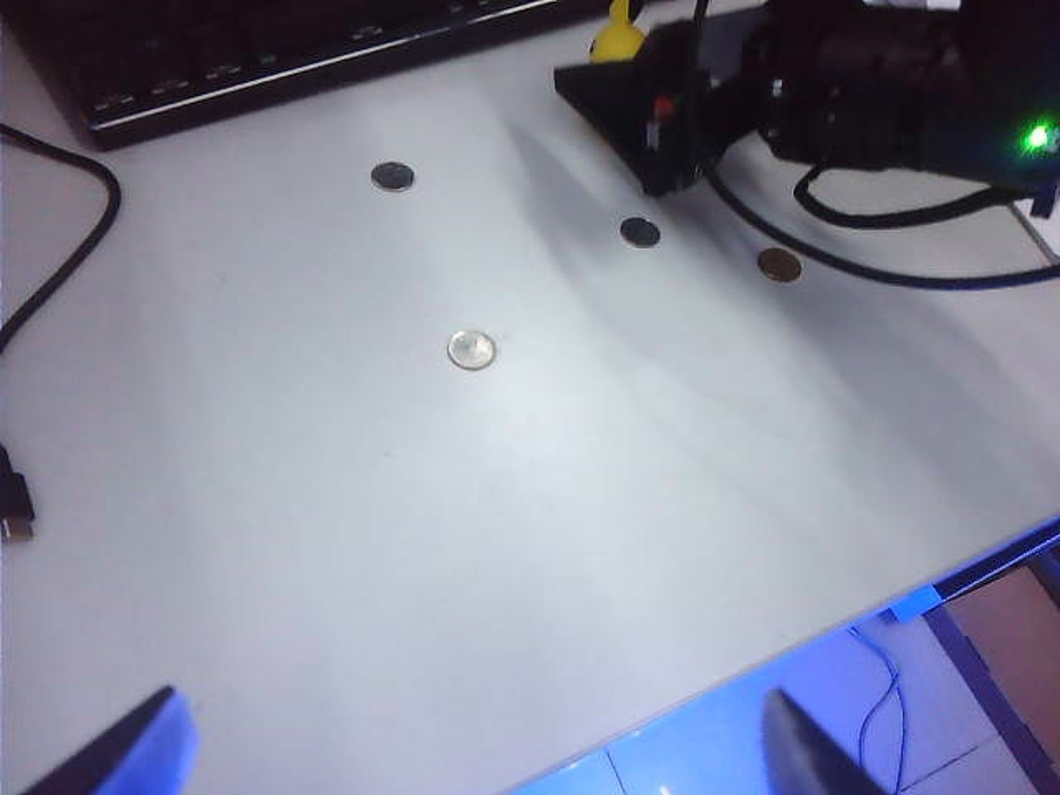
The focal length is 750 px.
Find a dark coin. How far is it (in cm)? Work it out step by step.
Pixel: (640, 232)
Endpoints: (618, 233), (660, 233)
Span in the image = 660 - 618 = 42 px
True span: about 1.9 cm
Depth = focal length * true span / span in the image = 750 * 1.9 / 42 = 33.9 cm
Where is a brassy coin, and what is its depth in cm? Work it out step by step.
Pixel: (779, 265)
Endpoints: (757, 265), (800, 265)
Span in the image = 800 - 757 = 43 px
True span: about 2.1 cm
Depth = focal length * true span / span in the image = 750 * 2.1 / 43 = 36.6 cm
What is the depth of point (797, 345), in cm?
32.0
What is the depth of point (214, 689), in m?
0.217
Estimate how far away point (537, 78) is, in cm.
39.3
